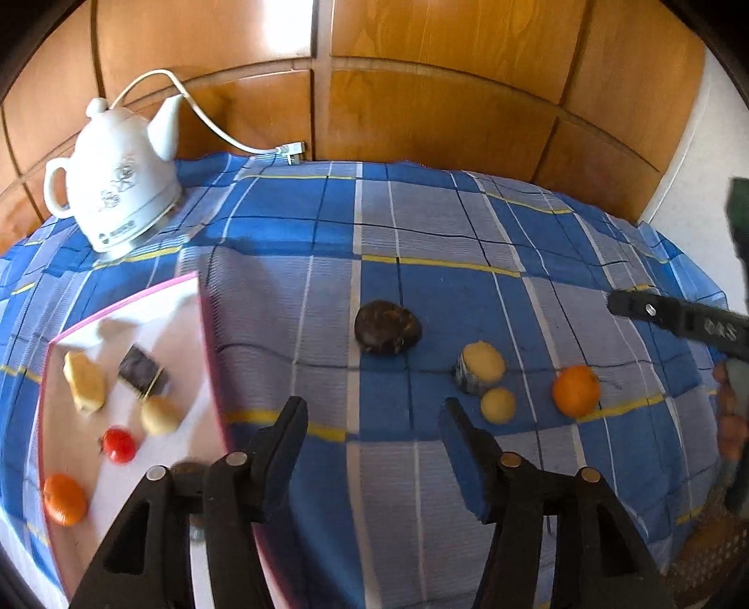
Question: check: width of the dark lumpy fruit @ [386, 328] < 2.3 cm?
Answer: nope

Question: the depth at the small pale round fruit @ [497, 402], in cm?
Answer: 17.0 cm from the camera.

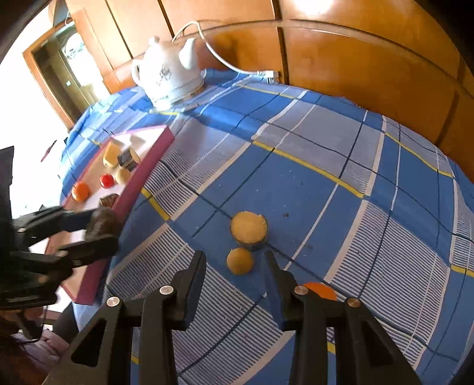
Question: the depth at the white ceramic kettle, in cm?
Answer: 30.8 cm from the camera.

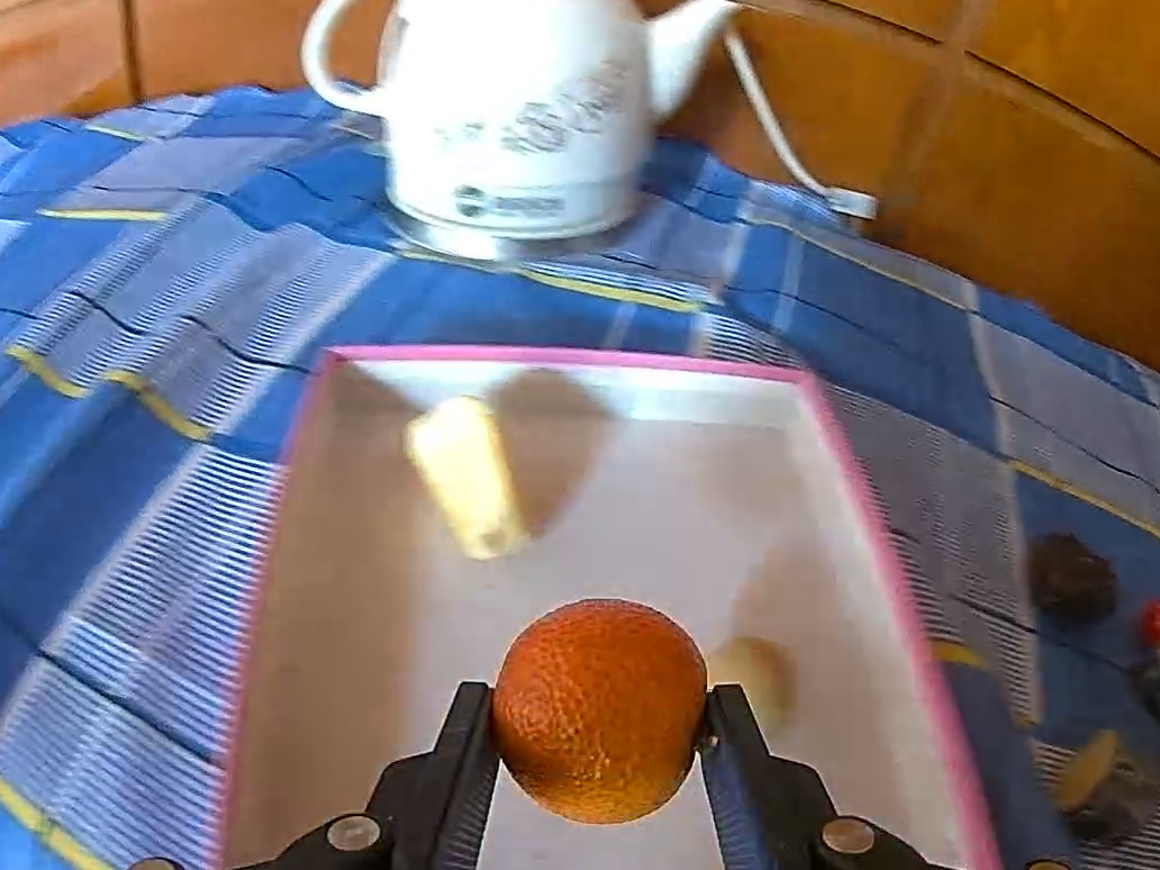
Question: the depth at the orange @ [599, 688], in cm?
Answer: 10.3 cm from the camera.

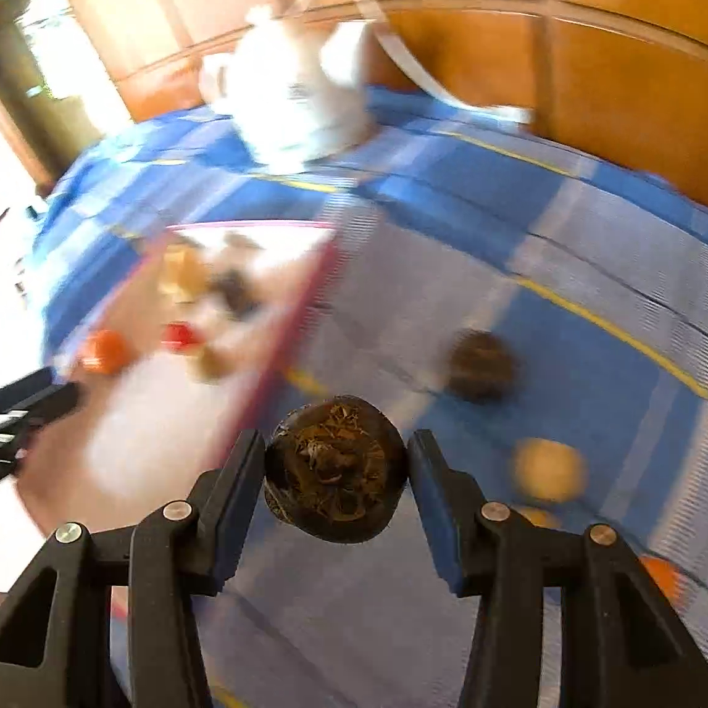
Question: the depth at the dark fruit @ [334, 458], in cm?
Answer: 10.5 cm from the camera.

